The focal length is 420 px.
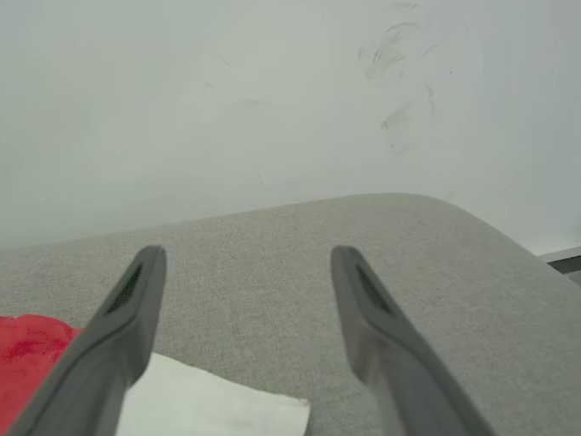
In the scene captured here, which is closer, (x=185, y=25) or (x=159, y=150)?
(x=185, y=25)

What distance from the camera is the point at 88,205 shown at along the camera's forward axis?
534 mm

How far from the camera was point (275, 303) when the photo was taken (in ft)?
0.94

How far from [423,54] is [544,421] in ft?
1.62

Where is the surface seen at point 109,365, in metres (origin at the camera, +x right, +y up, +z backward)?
(-0.034, -0.028, -0.074)

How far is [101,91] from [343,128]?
1.056 ft

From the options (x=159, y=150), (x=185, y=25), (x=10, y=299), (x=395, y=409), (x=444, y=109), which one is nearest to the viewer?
(x=395, y=409)

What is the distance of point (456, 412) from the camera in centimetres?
6.7

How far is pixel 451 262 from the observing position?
0.34m

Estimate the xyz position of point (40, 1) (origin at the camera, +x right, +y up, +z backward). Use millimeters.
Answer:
(-266, 233, -423)

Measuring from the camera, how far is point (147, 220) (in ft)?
1.87

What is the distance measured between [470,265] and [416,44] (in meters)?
0.36

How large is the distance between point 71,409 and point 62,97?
500 mm

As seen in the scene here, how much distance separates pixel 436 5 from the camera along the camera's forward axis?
1.859 feet

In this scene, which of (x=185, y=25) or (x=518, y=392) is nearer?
(x=518, y=392)

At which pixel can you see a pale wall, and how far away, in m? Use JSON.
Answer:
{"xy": [124, 59], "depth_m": 0.474}

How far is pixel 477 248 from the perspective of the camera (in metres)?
0.37

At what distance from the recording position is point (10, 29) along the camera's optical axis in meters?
0.42
